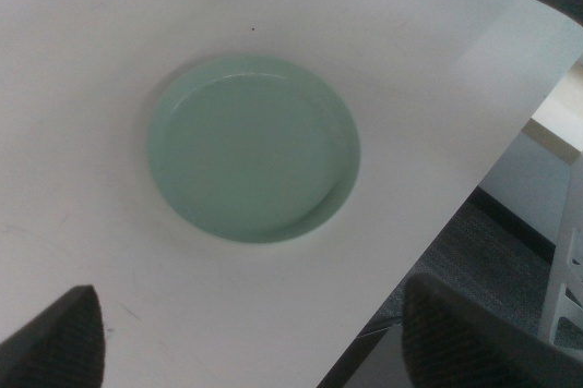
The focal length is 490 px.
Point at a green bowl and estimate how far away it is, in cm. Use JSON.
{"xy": [253, 138], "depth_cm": 44.6}
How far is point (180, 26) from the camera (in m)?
0.520
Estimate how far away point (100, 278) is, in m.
0.391
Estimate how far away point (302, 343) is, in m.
0.377
